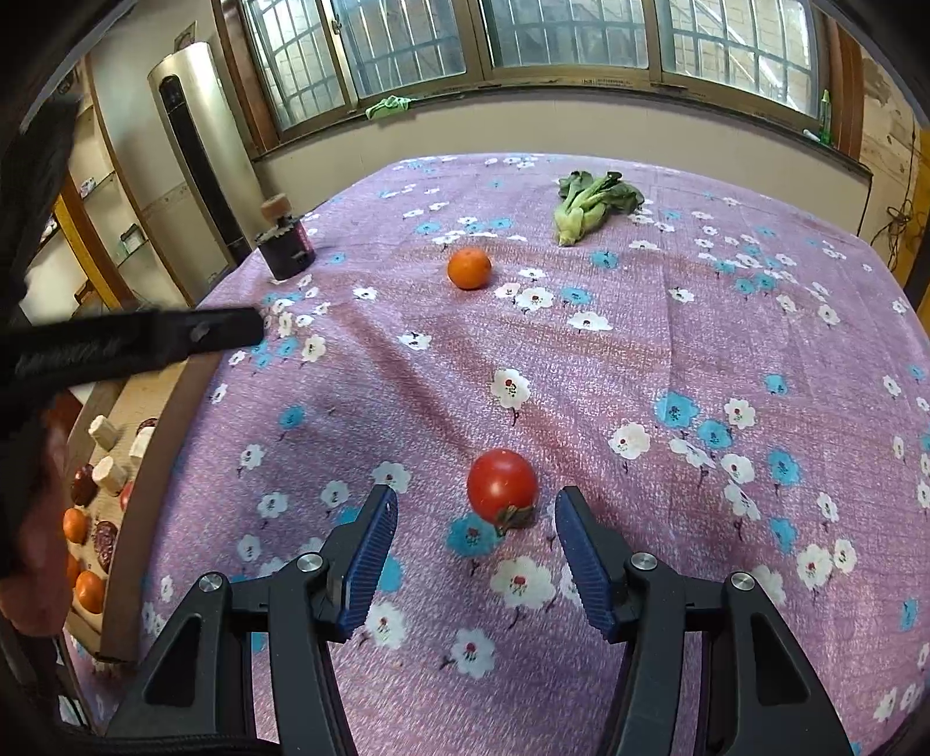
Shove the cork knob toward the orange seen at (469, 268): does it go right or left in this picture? right
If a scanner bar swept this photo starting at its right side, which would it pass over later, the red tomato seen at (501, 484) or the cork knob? the cork knob
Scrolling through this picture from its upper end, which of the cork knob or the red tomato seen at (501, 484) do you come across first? the cork knob
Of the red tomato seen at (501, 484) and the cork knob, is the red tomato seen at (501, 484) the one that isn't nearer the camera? no
